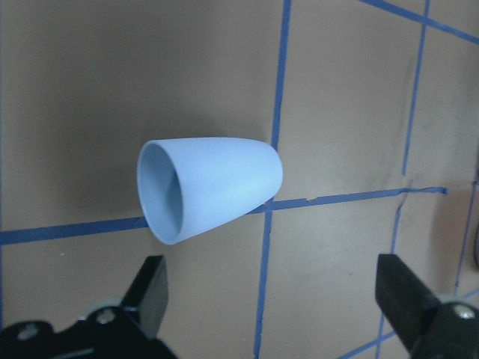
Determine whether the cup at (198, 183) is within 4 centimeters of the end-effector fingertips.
nope
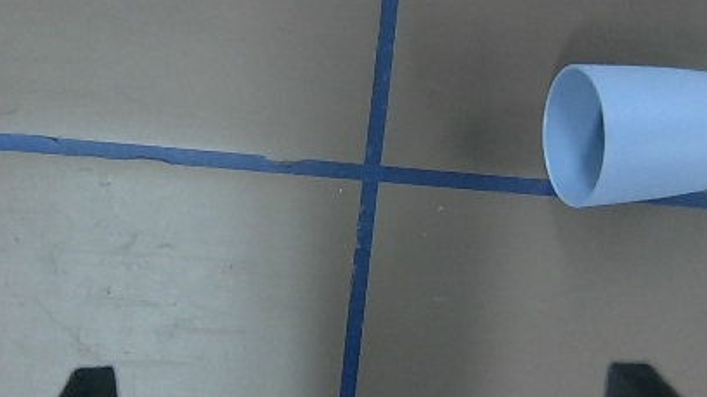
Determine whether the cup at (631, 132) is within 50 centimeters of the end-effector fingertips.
yep
